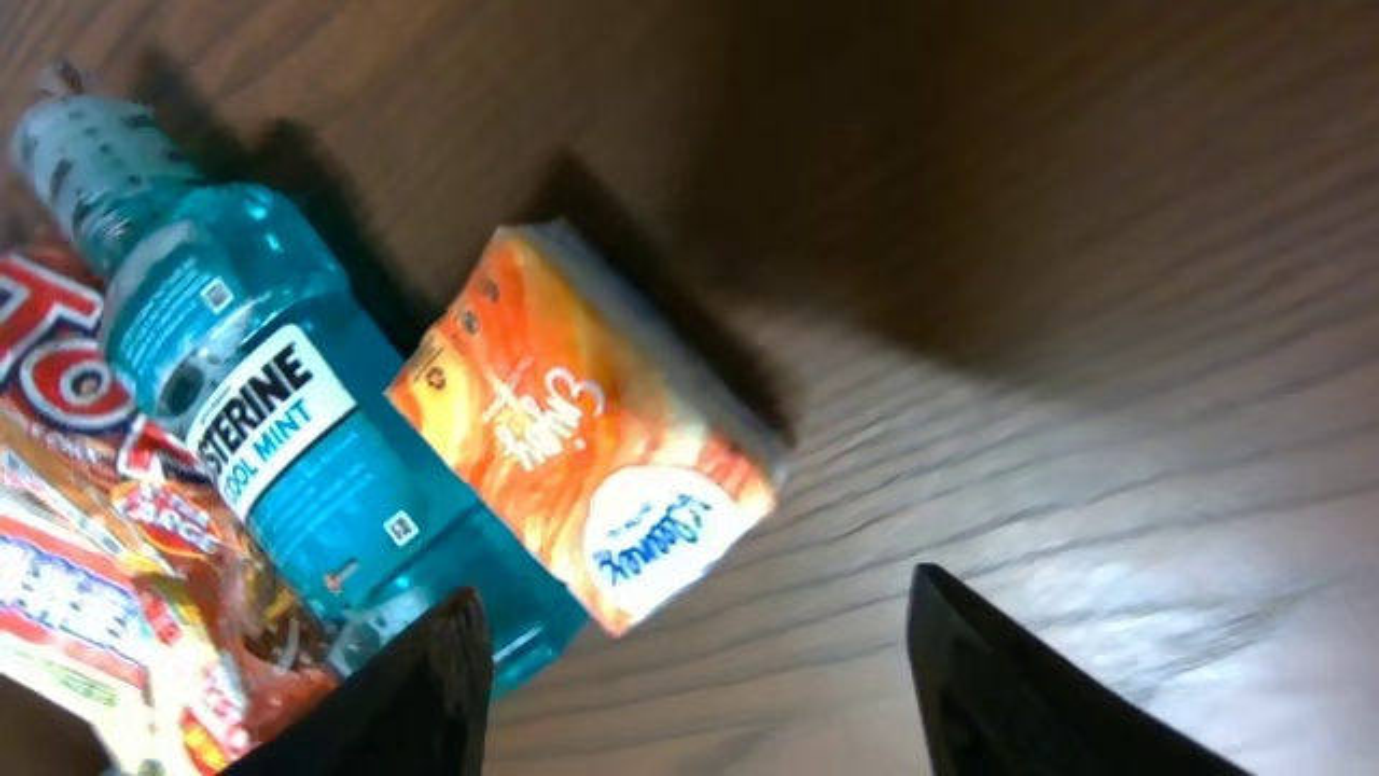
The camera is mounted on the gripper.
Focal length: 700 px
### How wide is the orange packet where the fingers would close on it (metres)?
0.070

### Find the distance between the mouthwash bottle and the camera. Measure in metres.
0.152

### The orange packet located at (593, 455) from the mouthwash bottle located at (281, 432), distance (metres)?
0.075

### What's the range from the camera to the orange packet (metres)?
0.130

